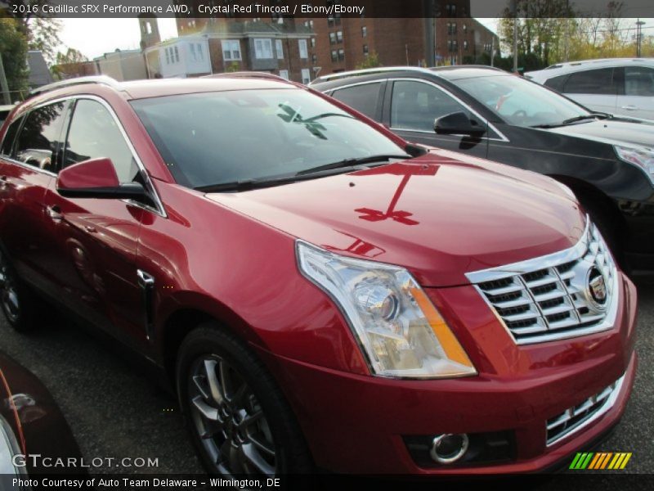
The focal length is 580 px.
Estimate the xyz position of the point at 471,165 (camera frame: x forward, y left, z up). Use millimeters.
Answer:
(2951, -735, 406)

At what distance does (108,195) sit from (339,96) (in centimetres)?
396

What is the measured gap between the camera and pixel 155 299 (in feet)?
7.61

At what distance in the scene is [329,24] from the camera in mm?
73562

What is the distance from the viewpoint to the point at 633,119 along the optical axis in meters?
5.30

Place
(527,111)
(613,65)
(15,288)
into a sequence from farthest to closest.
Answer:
(613,65)
(527,111)
(15,288)

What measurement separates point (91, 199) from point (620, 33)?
53.6 meters

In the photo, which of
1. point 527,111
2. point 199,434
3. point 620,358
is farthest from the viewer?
point 527,111

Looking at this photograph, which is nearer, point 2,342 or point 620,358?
point 620,358

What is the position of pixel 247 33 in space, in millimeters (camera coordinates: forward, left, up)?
(65625, 9028, 23935)

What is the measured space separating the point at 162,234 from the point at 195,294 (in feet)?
1.31

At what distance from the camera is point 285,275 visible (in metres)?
1.88

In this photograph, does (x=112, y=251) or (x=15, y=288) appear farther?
(x=15, y=288)

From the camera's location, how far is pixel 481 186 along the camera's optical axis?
8.23 ft

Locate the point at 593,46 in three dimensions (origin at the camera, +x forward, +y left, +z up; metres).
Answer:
(47.06, -21.61, 16.17)

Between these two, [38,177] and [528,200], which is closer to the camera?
[528,200]

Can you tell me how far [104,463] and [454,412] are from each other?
1.76 meters

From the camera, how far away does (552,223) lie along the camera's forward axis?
84.0 inches

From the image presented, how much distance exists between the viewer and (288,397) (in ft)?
6.00

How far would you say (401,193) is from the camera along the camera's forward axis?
236 cm

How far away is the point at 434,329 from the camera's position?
1.74m

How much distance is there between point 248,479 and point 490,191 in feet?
4.87

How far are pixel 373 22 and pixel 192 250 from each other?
75721 mm
